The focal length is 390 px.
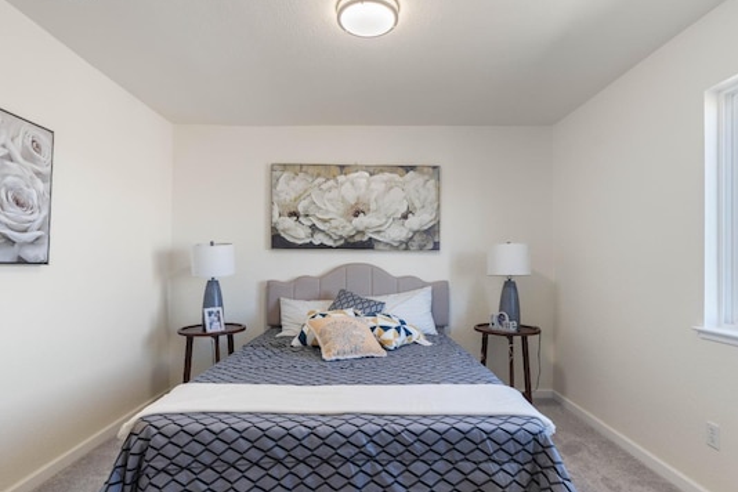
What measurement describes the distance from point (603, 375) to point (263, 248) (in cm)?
284

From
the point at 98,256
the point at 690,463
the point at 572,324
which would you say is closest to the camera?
the point at 690,463

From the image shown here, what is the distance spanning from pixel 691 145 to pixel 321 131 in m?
2.61

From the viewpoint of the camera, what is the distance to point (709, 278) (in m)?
2.00

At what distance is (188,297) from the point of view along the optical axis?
347 cm

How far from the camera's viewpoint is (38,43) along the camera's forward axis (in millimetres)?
2110

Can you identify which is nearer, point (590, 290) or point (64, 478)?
point (64, 478)

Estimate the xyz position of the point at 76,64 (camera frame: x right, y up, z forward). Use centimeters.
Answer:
(-174, 108, 239)

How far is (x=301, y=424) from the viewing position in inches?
56.7

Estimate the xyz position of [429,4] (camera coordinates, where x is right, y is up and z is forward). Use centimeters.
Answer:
(28, 113, 191)

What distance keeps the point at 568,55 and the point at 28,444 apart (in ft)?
12.0

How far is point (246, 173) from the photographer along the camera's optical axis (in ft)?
11.6

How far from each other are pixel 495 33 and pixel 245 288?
2676 millimetres

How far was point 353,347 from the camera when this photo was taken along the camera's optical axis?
240 cm

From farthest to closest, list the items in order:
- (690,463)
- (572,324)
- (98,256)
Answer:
(572,324)
(98,256)
(690,463)

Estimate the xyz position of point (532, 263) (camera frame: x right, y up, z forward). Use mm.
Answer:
(1461, -161, 3532)

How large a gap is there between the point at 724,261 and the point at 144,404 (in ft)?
12.8

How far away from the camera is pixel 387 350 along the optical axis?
2.57 m

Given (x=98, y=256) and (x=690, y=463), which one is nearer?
(x=690, y=463)

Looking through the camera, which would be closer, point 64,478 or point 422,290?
point 64,478

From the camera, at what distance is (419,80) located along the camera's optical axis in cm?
268

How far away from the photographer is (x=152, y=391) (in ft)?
10.5

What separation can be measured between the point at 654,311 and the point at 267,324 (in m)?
2.81
